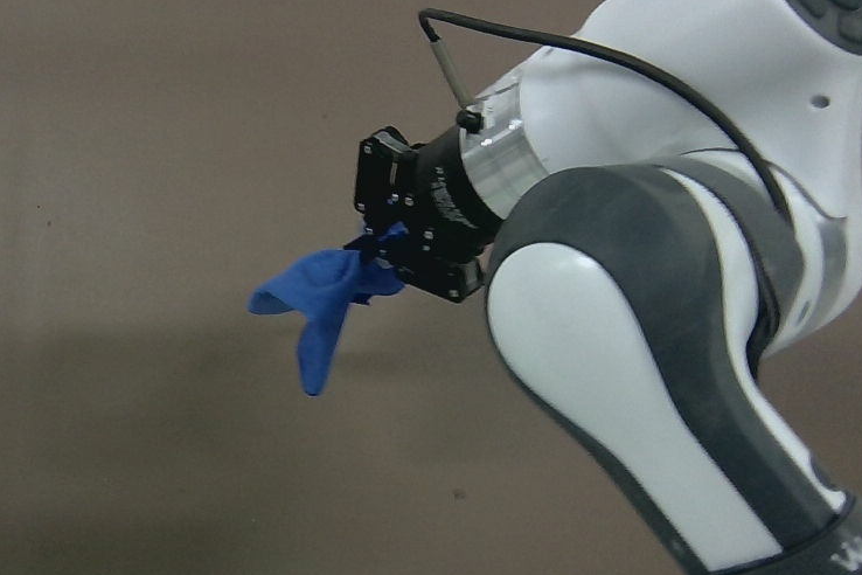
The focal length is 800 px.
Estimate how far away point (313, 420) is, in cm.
84.3
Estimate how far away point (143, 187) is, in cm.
86.6
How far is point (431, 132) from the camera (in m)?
0.87
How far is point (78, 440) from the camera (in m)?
0.84
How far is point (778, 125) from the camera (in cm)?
31.8
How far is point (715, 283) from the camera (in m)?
0.28
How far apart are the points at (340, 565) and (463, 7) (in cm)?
61.1
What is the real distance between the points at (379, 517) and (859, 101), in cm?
62.1
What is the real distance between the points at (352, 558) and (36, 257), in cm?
46.2
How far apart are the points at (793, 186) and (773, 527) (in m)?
0.14
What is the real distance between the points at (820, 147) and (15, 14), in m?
0.82
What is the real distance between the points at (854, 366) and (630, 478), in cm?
71.0
